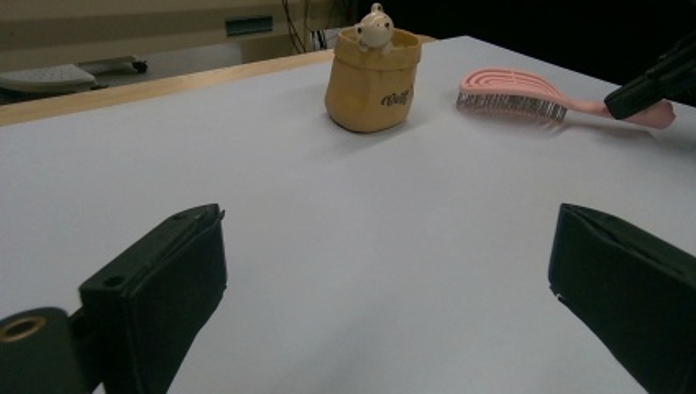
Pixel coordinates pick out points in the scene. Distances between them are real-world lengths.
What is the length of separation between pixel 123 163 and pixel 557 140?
39.6 centimetres

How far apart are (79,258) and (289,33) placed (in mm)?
1595

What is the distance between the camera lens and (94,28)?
1138mm

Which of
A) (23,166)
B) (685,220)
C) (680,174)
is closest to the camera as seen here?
(23,166)

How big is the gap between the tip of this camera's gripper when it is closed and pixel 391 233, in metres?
0.122

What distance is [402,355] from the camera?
0.168 metres

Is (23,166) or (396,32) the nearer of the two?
(23,166)

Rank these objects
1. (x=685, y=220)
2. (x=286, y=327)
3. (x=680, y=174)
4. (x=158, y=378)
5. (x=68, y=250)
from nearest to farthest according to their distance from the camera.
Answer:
1. (x=158, y=378)
2. (x=286, y=327)
3. (x=68, y=250)
4. (x=685, y=220)
5. (x=680, y=174)

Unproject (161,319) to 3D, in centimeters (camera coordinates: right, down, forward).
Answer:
(-3.5, 2.3, 6.6)

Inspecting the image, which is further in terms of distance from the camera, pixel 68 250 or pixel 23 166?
pixel 23 166

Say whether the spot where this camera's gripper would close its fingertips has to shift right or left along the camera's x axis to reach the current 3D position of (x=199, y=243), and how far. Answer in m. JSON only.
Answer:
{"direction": "left", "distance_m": 0.042}

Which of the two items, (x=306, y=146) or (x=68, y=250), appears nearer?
(x=68, y=250)

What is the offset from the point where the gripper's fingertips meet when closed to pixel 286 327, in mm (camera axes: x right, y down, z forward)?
(-40, 56, 61)

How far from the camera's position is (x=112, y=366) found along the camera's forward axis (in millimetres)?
60

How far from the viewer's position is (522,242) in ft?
0.782

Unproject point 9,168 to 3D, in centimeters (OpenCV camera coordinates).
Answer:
(-23.9, -2.0, 24.9)

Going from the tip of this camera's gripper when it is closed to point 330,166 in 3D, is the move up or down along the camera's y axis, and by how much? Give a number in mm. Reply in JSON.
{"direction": "up", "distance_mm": 32}

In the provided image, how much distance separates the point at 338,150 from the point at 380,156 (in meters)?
0.036

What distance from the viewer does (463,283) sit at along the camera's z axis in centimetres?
20.6

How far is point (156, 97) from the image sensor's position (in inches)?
14.03

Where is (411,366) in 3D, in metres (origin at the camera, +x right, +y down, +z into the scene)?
(0.029, 0.079, 0.164)

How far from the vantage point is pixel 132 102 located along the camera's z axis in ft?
1.123

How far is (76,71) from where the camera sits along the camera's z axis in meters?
1.540

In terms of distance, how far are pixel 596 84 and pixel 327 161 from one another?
18.18 inches

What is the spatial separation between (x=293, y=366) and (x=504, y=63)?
56.0 centimetres

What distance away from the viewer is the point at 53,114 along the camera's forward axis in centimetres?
32.8

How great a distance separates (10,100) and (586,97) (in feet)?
6.630
